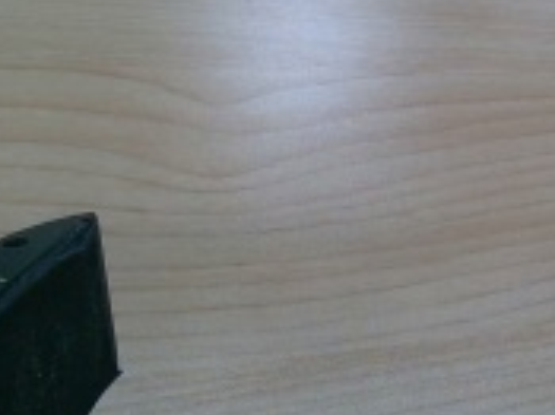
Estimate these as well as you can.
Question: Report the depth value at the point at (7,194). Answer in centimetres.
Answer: Around 15.0 cm

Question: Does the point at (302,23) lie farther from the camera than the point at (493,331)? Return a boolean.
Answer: True

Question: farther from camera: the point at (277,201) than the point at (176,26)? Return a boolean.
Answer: False

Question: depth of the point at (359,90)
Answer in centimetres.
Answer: Around 18.8 cm

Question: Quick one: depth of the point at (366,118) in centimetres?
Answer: Around 18.1 cm

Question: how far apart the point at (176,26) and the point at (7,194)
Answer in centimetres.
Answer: Around 7.0 cm

